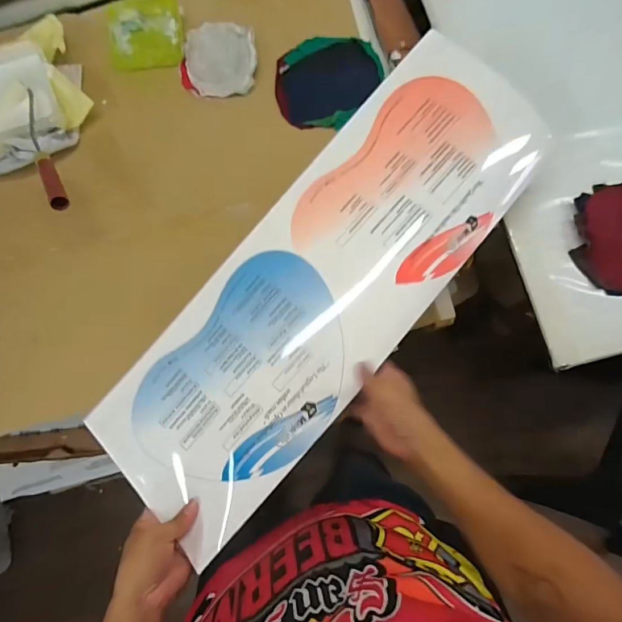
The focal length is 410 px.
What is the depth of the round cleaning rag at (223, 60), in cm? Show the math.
Edge pixels: (219, 21), (219, 99)
Physical span ≈ 13.8 cm
Apparent span = 99 - 21 = 78 px
Depth = focal length · physical span / apparent span = 410 · 13.8 / 78 = 72.5 cm
